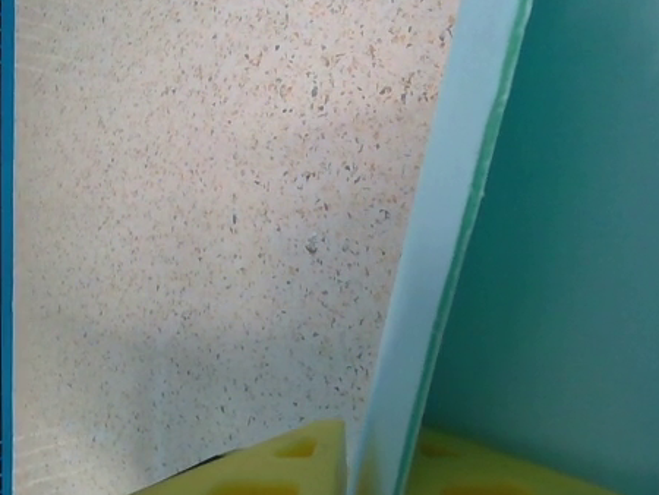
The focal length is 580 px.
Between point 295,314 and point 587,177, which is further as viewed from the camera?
point 295,314

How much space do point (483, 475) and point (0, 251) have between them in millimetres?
714

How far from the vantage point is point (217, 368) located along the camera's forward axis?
1.065 ft

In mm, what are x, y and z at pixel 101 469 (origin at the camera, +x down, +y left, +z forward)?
(167, 171, 440)

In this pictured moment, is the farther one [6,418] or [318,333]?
[6,418]

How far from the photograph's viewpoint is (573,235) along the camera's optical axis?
0.324ft

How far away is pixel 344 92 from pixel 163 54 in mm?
174

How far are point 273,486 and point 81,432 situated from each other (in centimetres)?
45.5

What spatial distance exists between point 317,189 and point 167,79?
0.161 metres

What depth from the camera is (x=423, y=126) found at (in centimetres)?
22.1

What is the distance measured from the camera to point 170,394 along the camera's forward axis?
363 mm

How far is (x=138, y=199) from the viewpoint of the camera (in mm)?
396

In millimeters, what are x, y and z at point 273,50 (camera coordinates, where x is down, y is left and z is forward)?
(-100, 28, 289)

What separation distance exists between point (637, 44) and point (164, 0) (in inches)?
13.51

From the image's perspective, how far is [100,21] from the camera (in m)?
0.442

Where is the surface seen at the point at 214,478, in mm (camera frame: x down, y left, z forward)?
(29, 15, 74)

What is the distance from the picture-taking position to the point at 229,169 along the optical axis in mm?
316

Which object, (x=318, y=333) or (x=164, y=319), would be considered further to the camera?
(x=164, y=319)

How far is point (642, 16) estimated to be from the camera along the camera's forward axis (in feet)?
0.299

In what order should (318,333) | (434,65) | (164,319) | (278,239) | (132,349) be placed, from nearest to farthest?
(434,65) < (318,333) < (278,239) < (164,319) < (132,349)

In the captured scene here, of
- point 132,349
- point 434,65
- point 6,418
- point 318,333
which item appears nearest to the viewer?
point 434,65

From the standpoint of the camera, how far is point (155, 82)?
0.378 meters

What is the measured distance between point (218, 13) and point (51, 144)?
27.2 centimetres
